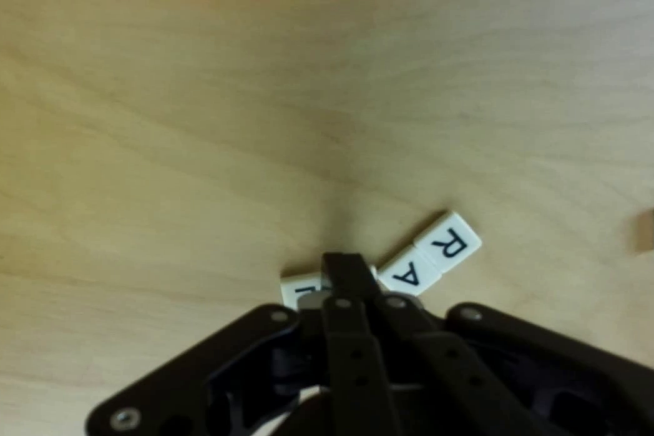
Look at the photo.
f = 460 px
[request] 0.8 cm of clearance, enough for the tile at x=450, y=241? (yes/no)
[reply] No
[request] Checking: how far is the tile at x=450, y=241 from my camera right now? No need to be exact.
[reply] Maybe 17 cm.
